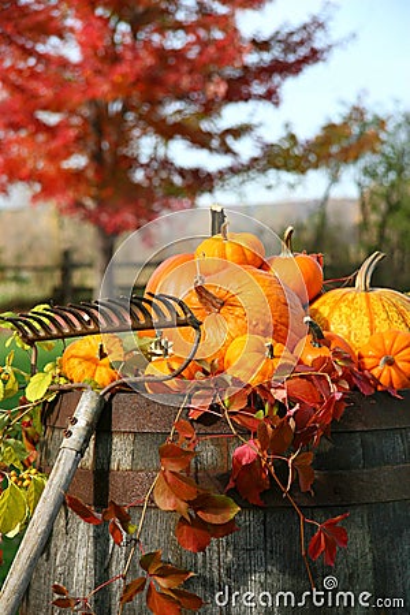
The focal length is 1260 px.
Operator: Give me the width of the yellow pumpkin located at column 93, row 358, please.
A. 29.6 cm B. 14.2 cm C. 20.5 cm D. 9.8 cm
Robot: D
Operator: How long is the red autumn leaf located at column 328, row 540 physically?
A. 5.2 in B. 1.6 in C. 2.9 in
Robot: C
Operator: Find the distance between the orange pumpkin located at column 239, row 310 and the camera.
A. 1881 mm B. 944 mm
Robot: A
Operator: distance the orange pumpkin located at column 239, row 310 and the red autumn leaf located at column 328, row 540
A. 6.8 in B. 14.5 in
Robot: B
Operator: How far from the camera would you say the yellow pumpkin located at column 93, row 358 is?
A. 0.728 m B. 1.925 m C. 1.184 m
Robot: B
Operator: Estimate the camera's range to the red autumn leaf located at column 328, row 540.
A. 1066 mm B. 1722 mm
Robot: B
